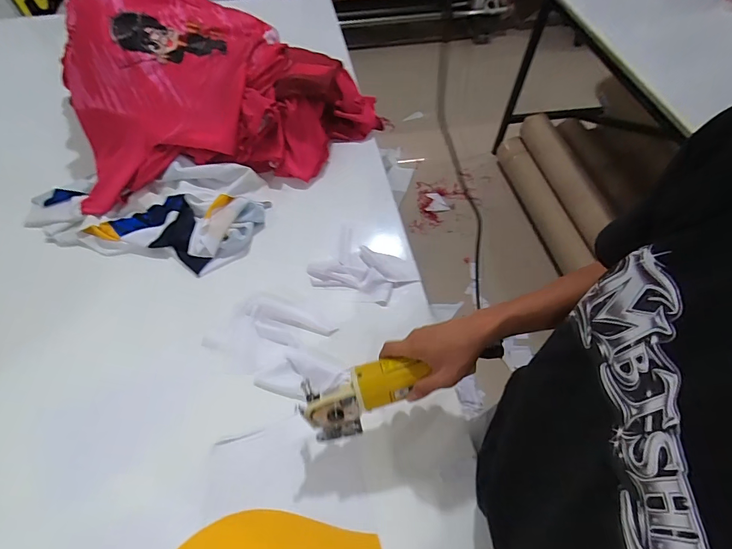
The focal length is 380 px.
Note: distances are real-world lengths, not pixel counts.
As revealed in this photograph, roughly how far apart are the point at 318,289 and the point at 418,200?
51.42 inches

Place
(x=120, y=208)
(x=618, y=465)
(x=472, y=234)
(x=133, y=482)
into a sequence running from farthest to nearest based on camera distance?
(x=472, y=234) → (x=120, y=208) → (x=133, y=482) → (x=618, y=465)

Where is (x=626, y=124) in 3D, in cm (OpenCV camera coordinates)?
(146.6, -84.6, 213.4)

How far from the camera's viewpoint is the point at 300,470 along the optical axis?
0.55m

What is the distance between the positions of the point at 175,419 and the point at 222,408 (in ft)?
0.23

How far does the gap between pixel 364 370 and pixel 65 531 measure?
0.48 metres

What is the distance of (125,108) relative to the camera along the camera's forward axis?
78.0 cm

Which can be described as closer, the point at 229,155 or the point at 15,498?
the point at 15,498

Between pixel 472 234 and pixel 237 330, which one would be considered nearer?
pixel 237 330

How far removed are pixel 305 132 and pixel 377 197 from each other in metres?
0.22

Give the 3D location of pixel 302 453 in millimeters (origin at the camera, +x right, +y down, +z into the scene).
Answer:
(-93, 266, 562)

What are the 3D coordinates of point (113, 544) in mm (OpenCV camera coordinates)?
(-345, 370, 519)

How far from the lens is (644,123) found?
2.14 m

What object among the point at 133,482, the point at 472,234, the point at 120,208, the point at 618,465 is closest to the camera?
the point at 618,465

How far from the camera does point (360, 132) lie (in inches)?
37.23

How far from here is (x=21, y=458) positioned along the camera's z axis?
0.60 meters

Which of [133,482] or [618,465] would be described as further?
[133,482]

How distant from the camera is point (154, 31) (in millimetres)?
833

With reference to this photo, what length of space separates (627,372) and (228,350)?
568 millimetres

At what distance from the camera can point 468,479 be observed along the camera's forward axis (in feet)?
1.77

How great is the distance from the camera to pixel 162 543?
0.51 meters

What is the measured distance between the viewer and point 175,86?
784 millimetres

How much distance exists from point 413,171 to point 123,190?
1.48 meters
